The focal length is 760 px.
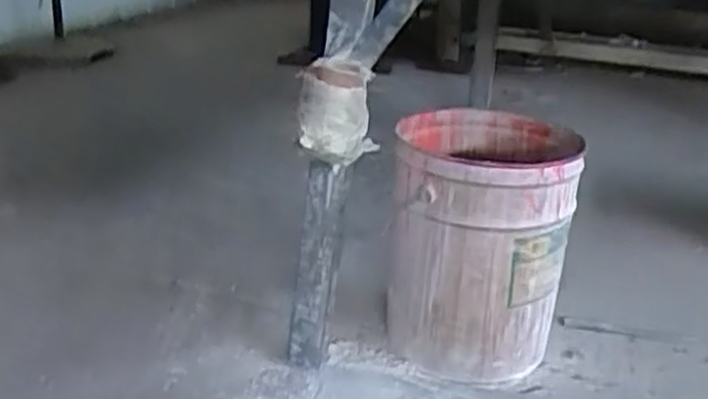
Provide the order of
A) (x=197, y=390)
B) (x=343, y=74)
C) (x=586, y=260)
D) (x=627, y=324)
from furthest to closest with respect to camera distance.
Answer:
1. (x=586, y=260)
2. (x=627, y=324)
3. (x=197, y=390)
4. (x=343, y=74)

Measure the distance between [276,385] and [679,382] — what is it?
68.6 centimetres

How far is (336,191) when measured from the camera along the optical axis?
1170mm

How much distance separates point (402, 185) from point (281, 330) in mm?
358

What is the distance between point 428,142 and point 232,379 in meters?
0.547

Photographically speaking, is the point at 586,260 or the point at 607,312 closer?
the point at 607,312

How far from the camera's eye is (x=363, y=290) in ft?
4.824

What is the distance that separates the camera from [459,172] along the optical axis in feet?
3.601

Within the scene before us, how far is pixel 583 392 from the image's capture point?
1238 mm

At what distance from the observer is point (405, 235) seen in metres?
1.233

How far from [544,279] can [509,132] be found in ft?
0.953

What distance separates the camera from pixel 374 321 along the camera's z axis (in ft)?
4.836

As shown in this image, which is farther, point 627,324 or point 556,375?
point 627,324

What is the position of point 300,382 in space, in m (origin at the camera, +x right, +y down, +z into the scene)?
(-0.088, 0.300, 1.244)

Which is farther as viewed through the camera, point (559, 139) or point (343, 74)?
point (559, 139)

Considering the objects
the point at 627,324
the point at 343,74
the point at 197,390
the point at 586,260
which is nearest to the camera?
the point at 343,74

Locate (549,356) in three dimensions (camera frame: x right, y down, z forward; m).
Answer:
(0.341, 0.273, 1.311)

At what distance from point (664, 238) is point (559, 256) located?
30.20 inches

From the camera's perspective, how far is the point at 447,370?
1.248 metres

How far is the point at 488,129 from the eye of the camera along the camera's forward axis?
1.372 m

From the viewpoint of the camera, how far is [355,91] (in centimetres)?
103.5

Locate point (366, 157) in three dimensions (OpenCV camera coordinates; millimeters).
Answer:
(20, -67, 1212)

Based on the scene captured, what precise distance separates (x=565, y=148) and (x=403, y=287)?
0.367 metres
